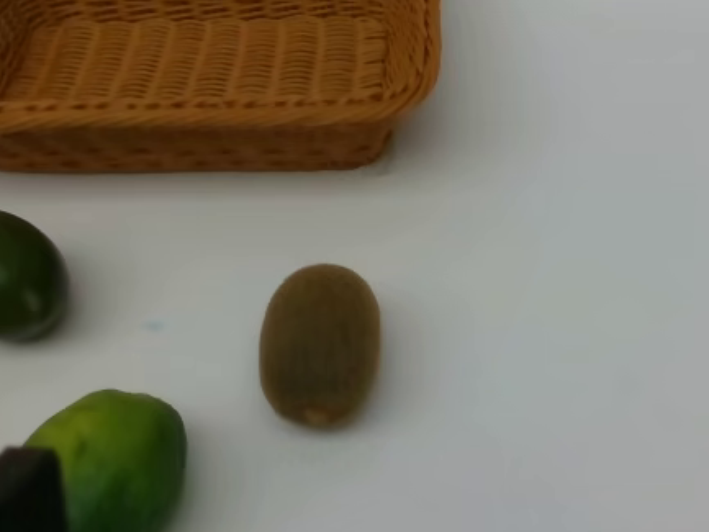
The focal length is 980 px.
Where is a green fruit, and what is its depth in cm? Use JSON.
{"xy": [120, 444], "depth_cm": 37.8}
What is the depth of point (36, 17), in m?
0.656
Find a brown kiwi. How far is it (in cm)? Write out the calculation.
Location: (320, 338)
Edge pixels: (320, 266), (320, 426)
Size in the image = 426 − 266 = 160 px
Actual size ≈ 7.4 cm
Distance = focal length × actual size ÷ size in the image = 980 × 7.4 ÷ 160 = 45.3 cm
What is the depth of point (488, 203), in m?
0.536
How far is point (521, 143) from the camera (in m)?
0.570
